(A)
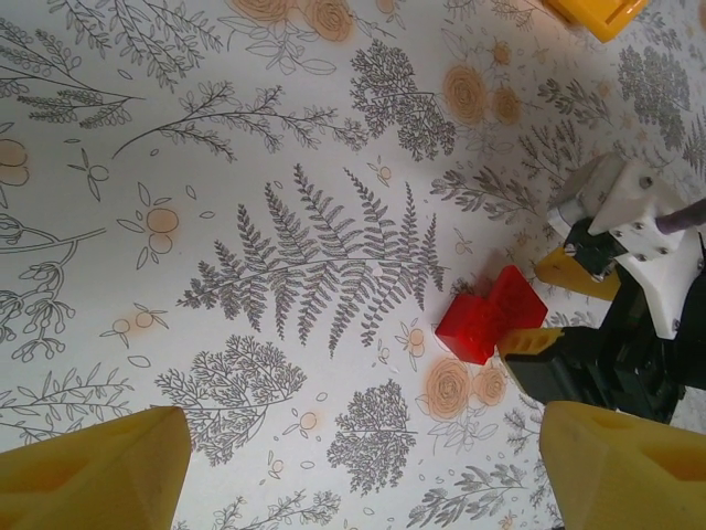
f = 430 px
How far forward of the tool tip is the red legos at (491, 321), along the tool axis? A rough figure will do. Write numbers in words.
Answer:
one hundred fifty-six millimetres
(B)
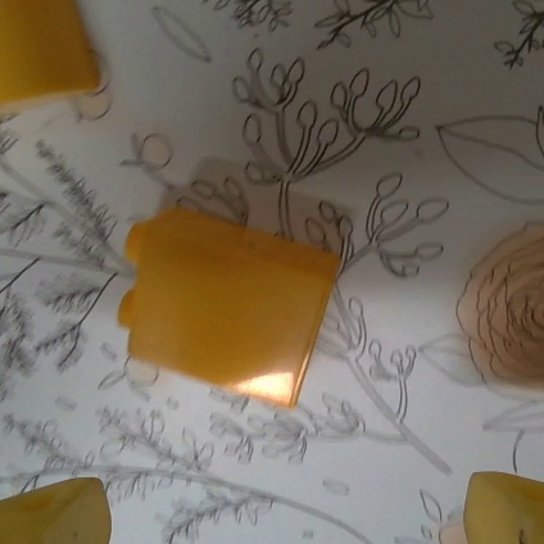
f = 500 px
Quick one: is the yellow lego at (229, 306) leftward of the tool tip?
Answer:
yes
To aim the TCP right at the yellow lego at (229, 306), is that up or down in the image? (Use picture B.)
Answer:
up
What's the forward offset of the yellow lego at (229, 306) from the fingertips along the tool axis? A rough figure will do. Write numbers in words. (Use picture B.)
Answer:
twenty millimetres
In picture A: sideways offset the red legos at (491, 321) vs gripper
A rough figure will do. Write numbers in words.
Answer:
eighty-one millimetres to the right
